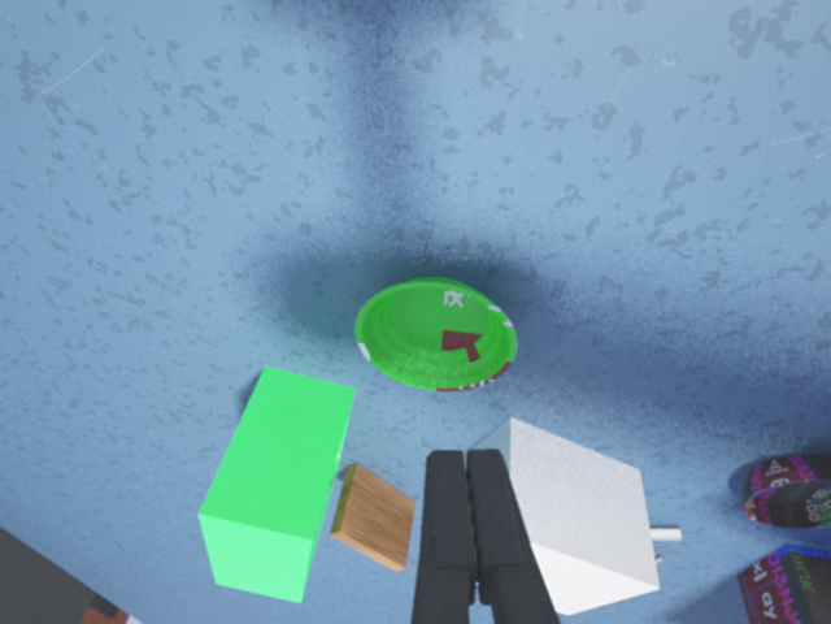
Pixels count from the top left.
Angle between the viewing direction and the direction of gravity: 46 deg
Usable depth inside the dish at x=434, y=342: 1.3 centimeters
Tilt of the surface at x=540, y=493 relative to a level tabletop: 90 deg
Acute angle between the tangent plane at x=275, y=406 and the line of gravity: 0 deg
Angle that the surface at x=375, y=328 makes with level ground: 54 deg
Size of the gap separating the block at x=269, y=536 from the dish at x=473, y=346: 4.0 centimeters
